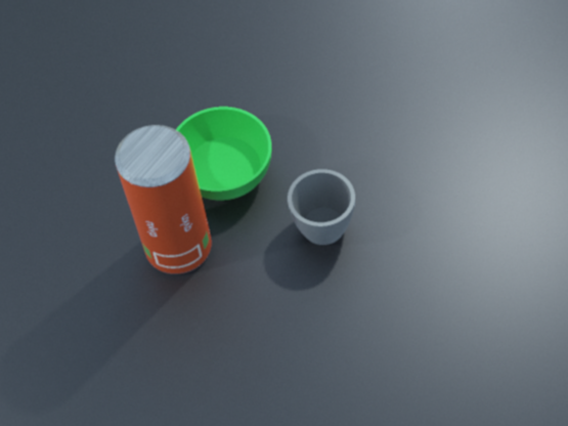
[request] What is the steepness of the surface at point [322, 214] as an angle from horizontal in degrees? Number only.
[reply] 0
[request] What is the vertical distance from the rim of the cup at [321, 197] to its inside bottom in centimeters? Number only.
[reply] 4.0
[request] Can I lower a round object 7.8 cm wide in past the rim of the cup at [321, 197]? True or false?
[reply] false
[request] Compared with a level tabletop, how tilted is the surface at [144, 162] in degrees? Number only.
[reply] 0
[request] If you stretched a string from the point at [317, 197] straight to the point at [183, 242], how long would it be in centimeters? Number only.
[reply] 12.1
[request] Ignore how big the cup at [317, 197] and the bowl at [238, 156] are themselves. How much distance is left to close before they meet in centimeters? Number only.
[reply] 3.2
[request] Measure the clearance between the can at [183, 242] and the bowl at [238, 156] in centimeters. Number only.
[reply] 1.1
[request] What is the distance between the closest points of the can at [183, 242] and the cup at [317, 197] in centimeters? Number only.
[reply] 6.5
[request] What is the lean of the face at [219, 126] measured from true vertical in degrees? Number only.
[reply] 25
